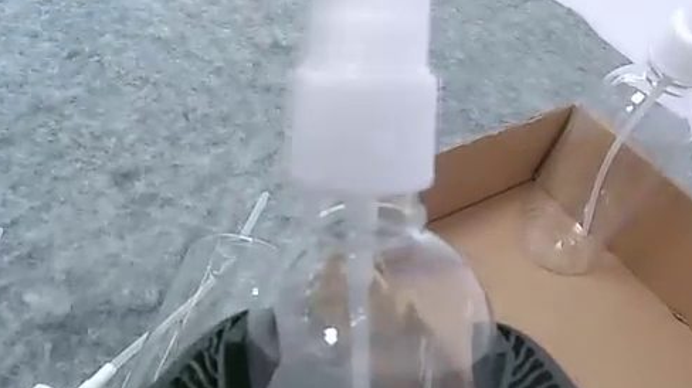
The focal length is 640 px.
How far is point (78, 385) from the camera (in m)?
0.202
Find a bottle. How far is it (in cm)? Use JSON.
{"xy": [691, 50], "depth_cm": 22.0}
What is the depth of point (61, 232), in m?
0.234
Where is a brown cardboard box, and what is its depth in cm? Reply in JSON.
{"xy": [688, 340], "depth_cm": 27.9}
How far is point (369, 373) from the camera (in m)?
0.106
